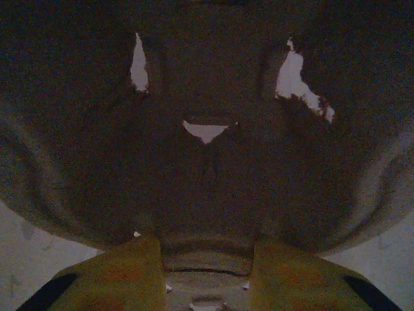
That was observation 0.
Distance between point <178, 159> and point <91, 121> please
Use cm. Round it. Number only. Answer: 4
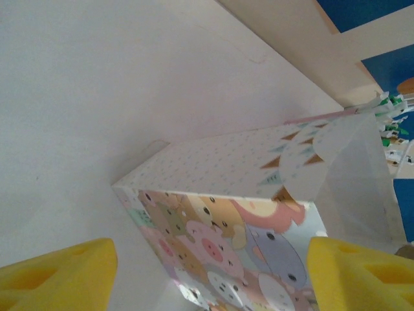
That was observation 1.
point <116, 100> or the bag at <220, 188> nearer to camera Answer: bag at <220, 188>
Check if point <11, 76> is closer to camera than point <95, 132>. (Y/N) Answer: Y
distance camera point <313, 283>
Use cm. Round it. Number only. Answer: 9
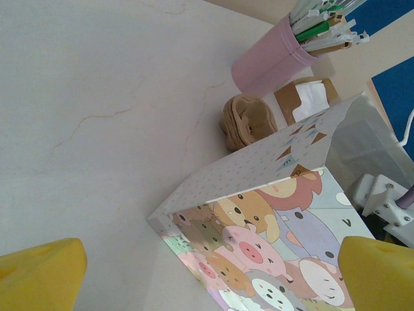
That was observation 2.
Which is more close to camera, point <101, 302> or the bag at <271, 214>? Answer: bag at <271, 214>
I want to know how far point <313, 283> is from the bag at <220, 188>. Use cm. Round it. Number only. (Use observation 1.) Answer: 9
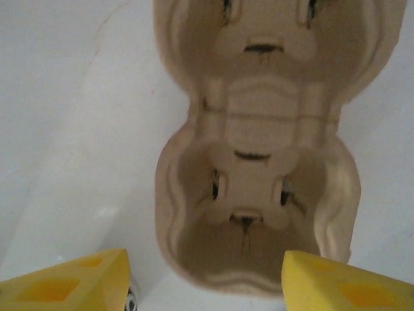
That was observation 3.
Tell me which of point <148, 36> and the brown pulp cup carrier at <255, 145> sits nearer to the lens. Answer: brown pulp cup carrier at <255, 145>
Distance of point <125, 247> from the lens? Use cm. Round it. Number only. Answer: 25
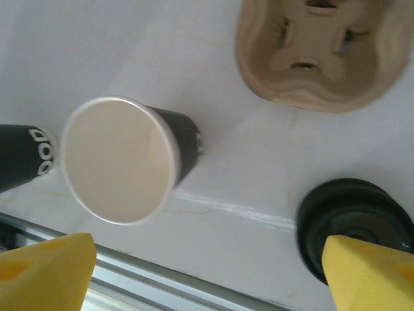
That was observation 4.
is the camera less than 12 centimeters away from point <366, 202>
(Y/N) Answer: N
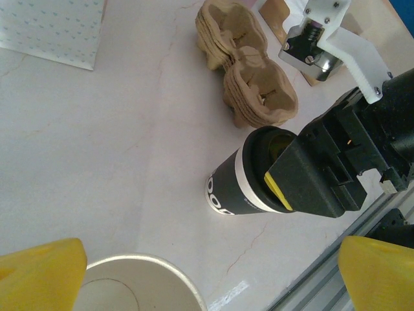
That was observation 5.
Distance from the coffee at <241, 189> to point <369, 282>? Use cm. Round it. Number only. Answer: 17
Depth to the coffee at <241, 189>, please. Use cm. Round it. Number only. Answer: 24
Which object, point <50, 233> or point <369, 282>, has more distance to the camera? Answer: point <50, 233>
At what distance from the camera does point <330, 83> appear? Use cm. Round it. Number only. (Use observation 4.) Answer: 17
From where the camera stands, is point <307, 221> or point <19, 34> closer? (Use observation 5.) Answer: point <19, 34>
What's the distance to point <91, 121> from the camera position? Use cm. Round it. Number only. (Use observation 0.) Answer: 9
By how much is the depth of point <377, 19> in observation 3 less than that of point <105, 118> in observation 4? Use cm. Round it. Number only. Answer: 7
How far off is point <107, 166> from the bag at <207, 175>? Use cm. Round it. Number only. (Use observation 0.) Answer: 4
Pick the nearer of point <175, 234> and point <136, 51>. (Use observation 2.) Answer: point <175, 234>
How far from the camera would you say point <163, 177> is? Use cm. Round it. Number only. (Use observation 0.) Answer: 10
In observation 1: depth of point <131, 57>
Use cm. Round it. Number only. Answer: 35
